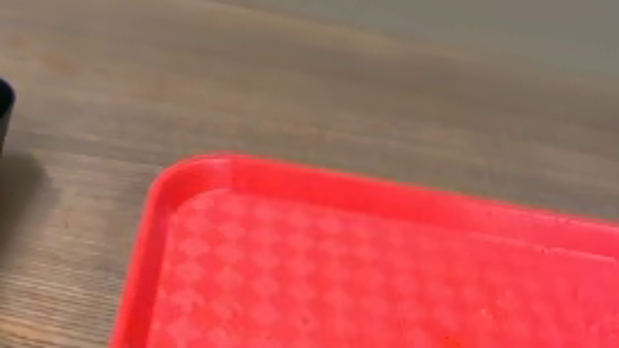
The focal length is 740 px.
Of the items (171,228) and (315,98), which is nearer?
(171,228)

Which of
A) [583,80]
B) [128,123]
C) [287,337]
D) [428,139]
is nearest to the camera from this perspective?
[287,337]

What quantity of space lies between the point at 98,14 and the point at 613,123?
40.2cm

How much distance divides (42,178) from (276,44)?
9.51 inches

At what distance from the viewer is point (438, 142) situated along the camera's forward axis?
1.637 ft

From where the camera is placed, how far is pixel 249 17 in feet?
1.949

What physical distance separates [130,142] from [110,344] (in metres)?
0.159

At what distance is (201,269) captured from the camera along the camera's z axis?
1.136 feet

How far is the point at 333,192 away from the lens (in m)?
0.408

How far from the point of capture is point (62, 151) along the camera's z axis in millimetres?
395

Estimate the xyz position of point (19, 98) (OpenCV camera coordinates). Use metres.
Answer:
(-0.173, -0.044, 0.424)

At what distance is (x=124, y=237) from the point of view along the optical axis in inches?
13.92

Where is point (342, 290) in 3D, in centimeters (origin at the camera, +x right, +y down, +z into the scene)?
(1.5, 5.4, 35.9)

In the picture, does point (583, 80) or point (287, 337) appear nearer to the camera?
point (287, 337)

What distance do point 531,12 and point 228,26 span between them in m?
0.255

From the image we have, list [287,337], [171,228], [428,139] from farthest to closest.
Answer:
[428,139] > [171,228] > [287,337]

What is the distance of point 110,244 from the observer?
348mm

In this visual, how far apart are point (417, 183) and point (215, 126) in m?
0.127

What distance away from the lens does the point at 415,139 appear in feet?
1.623

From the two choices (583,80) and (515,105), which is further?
(583,80)

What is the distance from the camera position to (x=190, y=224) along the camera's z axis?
0.369m

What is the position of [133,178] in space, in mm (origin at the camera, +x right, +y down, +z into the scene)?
(-95, 2, 392)

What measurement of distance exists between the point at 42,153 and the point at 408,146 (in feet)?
0.753
